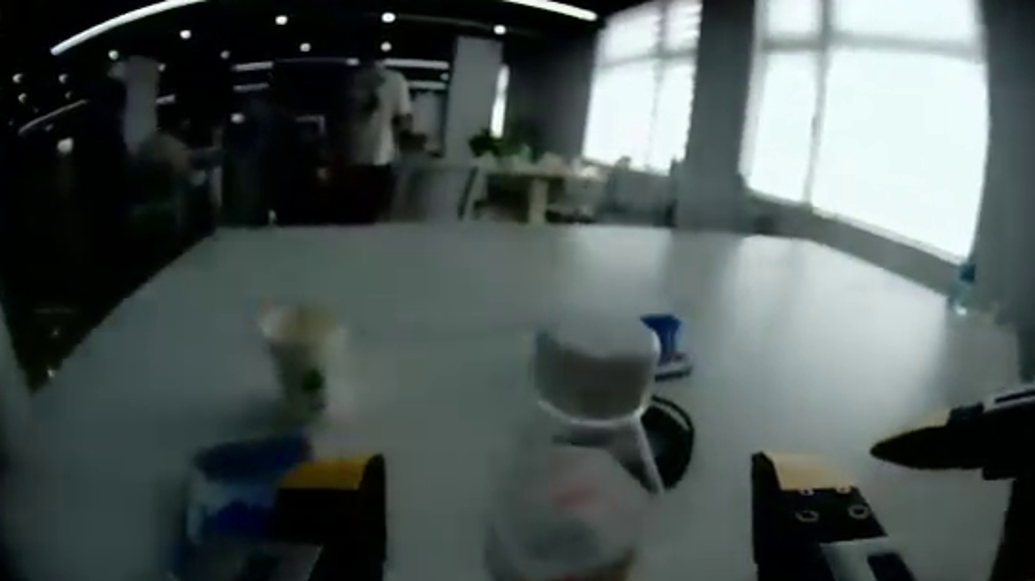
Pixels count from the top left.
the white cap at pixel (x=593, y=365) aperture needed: 29mm
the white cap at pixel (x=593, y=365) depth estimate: 89mm
